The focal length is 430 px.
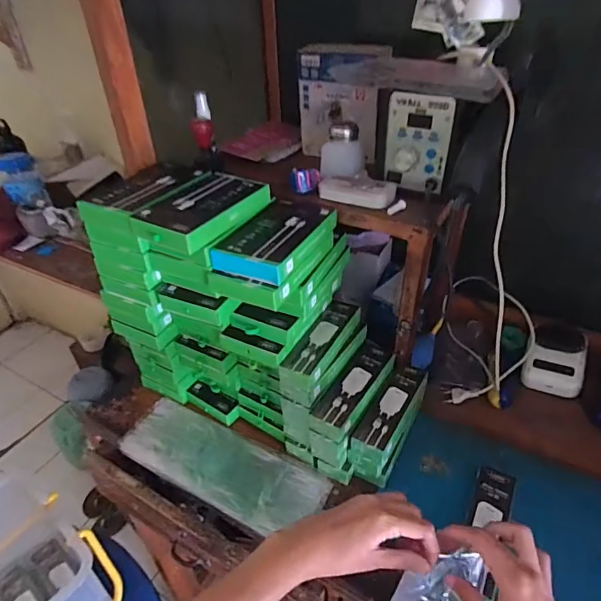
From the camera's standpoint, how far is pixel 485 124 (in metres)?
0.460

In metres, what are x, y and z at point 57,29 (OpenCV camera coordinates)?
(-0.642, -0.716, 1.138)

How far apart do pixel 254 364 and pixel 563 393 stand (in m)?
0.469

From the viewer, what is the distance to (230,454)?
61.8cm

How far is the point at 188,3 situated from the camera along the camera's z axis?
0.797 meters

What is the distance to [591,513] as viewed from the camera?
0.525 meters

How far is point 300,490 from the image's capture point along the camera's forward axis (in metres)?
0.568

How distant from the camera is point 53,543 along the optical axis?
2.442 feet

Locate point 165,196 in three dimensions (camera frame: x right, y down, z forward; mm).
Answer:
(-167, -129, 535)

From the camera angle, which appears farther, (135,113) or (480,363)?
(480,363)

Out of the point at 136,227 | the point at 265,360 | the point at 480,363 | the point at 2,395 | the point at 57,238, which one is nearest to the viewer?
the point at 136,227

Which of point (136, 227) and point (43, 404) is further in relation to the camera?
point (43, 404)

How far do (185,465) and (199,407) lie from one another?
3.63 inches

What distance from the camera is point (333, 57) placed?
615 mm

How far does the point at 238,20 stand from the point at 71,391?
1277 millimetres

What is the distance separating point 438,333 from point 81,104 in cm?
115.2

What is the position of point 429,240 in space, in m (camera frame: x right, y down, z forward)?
(0.157, -0.074, 0.527)

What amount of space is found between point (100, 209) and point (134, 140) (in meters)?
0.150

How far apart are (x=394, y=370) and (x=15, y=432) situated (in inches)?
59.07

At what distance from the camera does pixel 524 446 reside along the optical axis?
60.0cm

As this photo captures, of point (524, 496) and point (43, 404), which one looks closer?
point (524, 496)

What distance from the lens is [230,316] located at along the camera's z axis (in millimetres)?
556

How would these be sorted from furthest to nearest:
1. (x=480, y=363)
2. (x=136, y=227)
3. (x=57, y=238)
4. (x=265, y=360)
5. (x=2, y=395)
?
1. (x=2, y=395)
2. (x=57, y=238)
3. (x=480, y=363)
4. (x=265, y=360)
5. (x=136, y=227)
